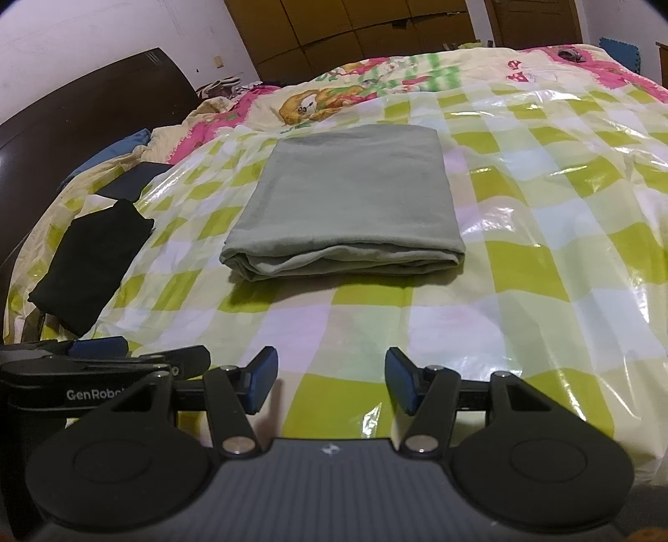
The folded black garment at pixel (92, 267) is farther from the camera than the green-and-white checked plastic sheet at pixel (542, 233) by 19.0 cm.
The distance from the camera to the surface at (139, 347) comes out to 24.4 cm.
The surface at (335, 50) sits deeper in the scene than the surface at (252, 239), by 153.9 cm.
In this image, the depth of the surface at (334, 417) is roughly 15.7 cm.
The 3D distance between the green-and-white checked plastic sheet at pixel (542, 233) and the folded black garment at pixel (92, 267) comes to 57.4 cm.
